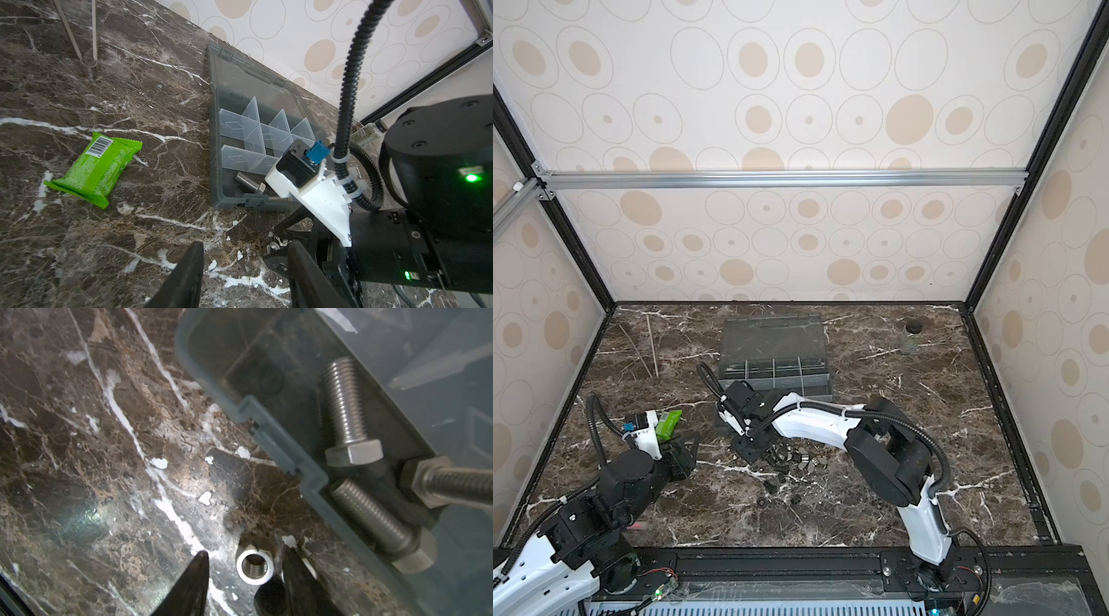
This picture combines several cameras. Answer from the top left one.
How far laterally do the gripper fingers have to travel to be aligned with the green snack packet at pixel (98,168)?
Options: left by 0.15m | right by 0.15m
left by 0.15m

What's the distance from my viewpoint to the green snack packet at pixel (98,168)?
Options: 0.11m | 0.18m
0.18m

